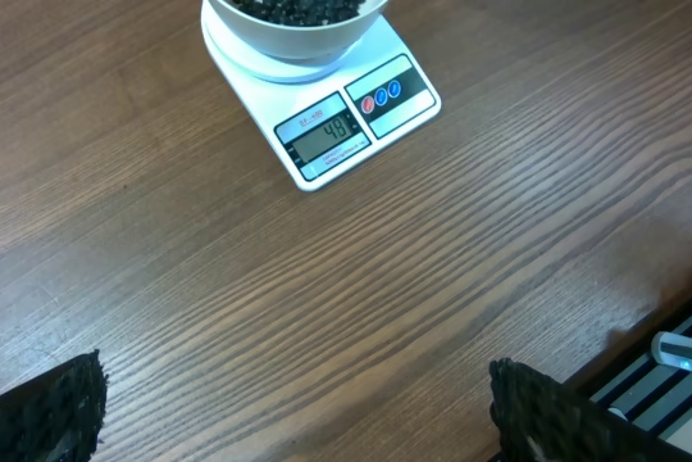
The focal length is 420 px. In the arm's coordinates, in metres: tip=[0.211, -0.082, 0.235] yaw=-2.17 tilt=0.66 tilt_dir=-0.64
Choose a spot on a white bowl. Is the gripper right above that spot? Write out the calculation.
White bowl: pixel (287, 42)
Going straight down, the gripper lands at: (294, 335)
Gap right in the picture ≈ -0.010 m
Gap up in the picture ≈ 0.204 m
Picture right, in the arm's axes = (cos(yaw), sin(yaw)) = (cos(-2.17), sin(-2.17)) = (-0.564, -0.826)
Picture up, in the arm's axes = (-sin(yaw), cos(yaw)) = (0.826, -0.564)
Move = gap right × picture right + gap up × picture up = -0.010 × (-0.564, -0.826) + 0.204 × (0.826, -0.564) = (0.174, -0.107) m
Goal = tip + move = (0.211, -0.082) + (0.174, -0.107) = (0.385, -0.189) m
Distance to move = √(0.174² + (-0.107)²) = 0.204 m
Lined up (within 0.02 m)? 0.204 ≥ 0.02, so no
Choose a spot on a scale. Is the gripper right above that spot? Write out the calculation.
Scale: pixel (336, 104)
Going straight down, the gripper lands at: (294, 335)
Gap right in the picture ≈ 0.032 m
Gap up in the picture ≈ 0.193 m
Picture right, in the arm's axes = (cos(yaw), sin(yaw)) = (cos(-2.17), sin(-2.17)) = (-0.564, -0.826)
Picture up, in the arm's axes = (-sin(yaw), cos(yaw)) = (0.826, -0.564)
Move = gap right × picture right + gap up × picture up = 0.032 × (-0.564, -0.826) + 0.193 × (0.826, -0.564) = (0.141, -0.135) m
Goal = tip + move = (0.211, -0.082) + (0.141, -0.135) = (0.352, -0.217) m
Distance to move = √(0.141² + (-0.135)²) = 0.195 m
Lined up (within 0.02 m)? 0.195 ≥ 0.02, so no
